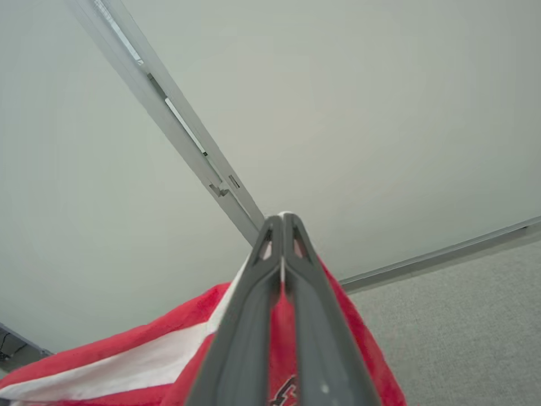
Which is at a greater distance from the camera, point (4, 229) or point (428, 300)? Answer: point (4, 229)
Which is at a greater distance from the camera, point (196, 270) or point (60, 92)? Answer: point (196, 270)
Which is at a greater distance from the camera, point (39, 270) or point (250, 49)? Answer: point (39, 270)
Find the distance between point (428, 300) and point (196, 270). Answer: 57.6 centimetres
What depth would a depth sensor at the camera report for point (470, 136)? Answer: 54.8 centimetres
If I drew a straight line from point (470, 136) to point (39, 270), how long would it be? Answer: 113.3 centimetres
